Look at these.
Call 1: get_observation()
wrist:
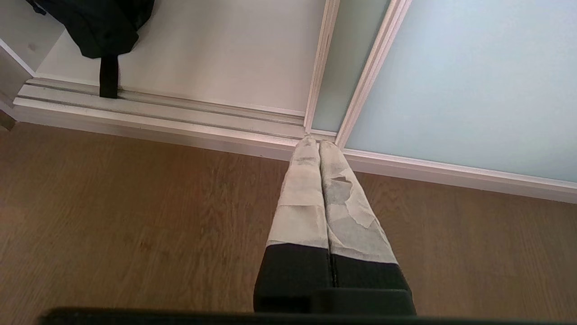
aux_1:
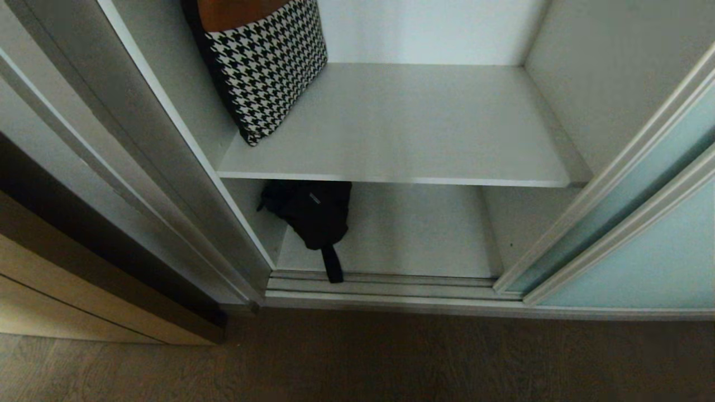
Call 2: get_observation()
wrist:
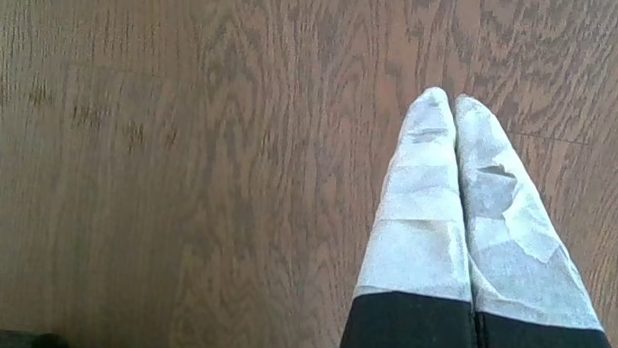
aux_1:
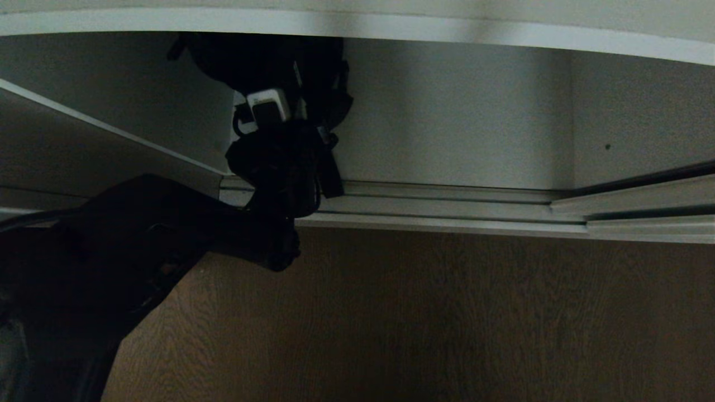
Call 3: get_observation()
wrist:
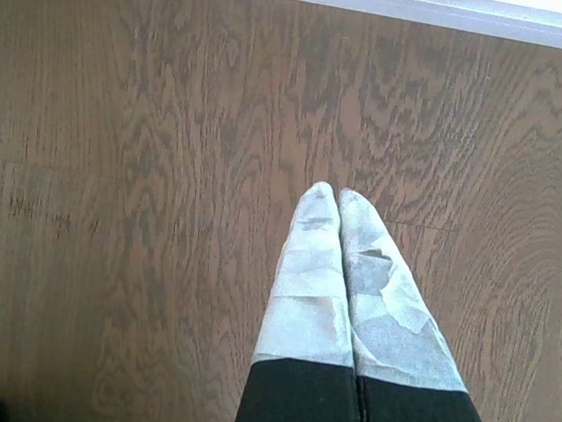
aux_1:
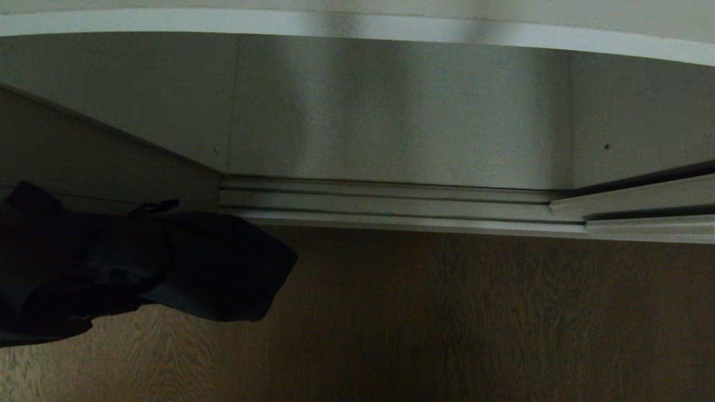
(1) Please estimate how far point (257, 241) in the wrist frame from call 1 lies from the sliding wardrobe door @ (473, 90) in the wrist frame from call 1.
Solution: around 52.2 centimeters
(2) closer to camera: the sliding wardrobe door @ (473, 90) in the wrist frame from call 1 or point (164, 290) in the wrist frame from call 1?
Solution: the sliding wardrobe door @ (473, 90) in the wrist frame from call 1
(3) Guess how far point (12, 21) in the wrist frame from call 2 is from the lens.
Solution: around 54.6 centimeters
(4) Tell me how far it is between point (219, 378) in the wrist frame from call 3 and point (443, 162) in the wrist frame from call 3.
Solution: around 35.1 centimeters
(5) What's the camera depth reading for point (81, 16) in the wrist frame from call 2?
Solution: around 53.6 centimeters
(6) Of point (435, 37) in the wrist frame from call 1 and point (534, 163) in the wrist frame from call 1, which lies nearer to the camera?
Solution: point (435, 37) in the wrist frame from call 1
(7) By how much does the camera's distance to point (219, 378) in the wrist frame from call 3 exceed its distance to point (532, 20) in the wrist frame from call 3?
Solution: around 8.9 centimeters
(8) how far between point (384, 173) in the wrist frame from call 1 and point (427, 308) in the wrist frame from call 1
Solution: around 32.4 centimeters
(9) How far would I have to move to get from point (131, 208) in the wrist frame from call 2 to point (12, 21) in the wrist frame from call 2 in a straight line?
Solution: around 20.2 centimeters
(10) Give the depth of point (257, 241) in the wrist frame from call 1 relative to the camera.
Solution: around 66.7 centimeters
